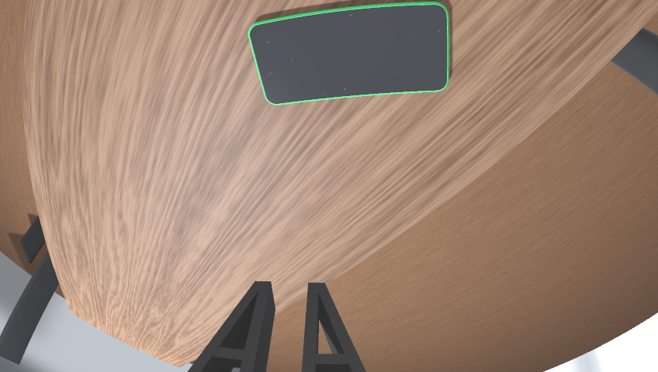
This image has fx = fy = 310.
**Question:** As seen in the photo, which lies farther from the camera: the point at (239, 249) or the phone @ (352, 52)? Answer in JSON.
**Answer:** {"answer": "point at (239, 249)"}

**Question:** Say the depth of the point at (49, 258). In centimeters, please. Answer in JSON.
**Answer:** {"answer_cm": 171.9}

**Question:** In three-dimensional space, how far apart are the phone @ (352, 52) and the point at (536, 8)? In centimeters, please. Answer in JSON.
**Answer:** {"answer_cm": 15.7}

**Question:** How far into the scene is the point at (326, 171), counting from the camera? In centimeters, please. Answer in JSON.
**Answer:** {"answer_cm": 31.3}

